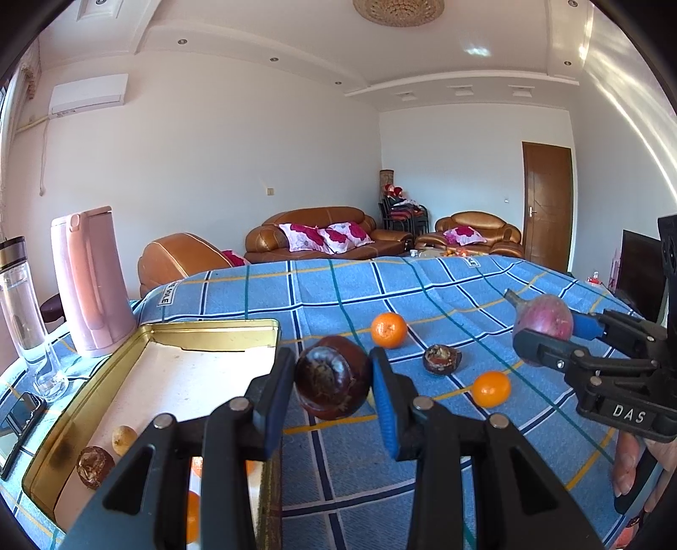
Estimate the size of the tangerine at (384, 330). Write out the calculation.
Physical size ~ 4.5 cm
Endpoints: (370, 330), (407, 330)
Size in the image = 407 - 370 = 37 px
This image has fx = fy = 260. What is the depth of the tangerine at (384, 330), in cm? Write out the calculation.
Distance = focal length * physical size / size in the image = 260 * 4.5 / 37 = 31.6 cm
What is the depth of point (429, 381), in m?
0.249
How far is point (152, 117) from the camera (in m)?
1.572
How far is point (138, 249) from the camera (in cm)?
185.1
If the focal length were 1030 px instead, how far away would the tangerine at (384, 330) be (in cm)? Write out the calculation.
Distance = focal length * physical size / size in the image = 1030 * 4.5 / 37 = 125.3 cm
